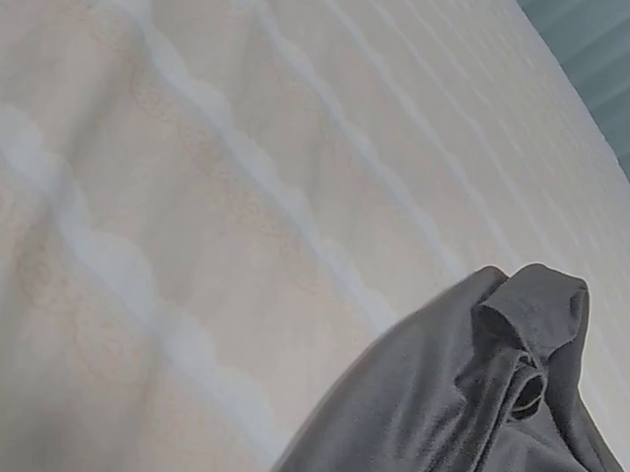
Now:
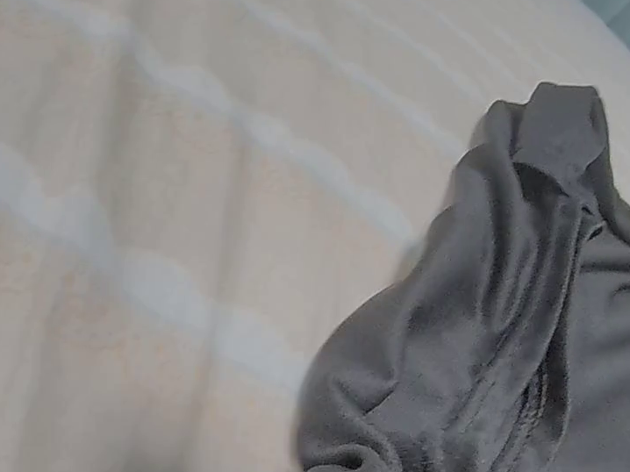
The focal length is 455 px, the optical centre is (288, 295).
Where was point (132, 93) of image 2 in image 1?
[30, 273]
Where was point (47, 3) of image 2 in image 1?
out of view
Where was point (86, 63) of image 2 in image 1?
out of view
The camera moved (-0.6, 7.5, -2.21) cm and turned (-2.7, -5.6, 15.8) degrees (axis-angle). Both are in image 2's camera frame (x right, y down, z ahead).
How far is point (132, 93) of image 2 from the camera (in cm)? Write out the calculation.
Same point in image 1: (30, 273)
Lens distortion: too large to triangulate
Estimated depth ≈ 14.2 cm
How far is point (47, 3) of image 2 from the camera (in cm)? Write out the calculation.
Same point in image 1: out of view, so can't triangulate
Estimated depth ≈ 14.4 cm
